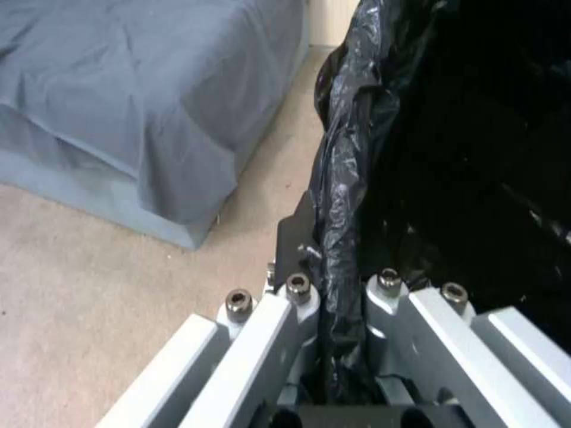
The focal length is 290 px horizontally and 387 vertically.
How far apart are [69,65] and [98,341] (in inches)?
15.44

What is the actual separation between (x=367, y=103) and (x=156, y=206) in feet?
1.487

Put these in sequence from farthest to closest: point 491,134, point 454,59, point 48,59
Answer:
point 48,59, point 491,134, point 454,59

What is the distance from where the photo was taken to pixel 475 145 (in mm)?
181

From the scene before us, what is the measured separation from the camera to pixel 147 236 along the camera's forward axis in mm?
696

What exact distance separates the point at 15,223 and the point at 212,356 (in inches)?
39.88

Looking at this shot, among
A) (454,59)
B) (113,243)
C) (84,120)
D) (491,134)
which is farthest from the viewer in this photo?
(113,243)

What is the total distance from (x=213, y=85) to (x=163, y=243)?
1.031ft

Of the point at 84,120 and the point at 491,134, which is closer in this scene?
the point at 491,134

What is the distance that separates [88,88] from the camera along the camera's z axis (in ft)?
1.552

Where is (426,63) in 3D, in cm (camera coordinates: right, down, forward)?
(6.4, -5.3, 13.5)

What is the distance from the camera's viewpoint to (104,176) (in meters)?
0.596

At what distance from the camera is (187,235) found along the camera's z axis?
62.6 centimetres

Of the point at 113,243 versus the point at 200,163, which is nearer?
the point at 200,163

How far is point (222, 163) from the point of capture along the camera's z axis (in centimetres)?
51.5

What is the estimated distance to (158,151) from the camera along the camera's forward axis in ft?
1.514

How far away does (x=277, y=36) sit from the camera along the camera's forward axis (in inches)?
28.62

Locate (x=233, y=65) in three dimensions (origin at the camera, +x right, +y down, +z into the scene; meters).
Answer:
(-0.105, -0.222, 0.569)

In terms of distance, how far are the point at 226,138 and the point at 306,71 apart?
0.526 metres

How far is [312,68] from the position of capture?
1013 millimetres

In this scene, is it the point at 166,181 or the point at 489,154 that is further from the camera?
the point at 166,181

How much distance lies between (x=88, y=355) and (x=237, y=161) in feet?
1.375

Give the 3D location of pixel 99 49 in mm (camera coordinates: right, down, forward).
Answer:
(-359, -241, 551)
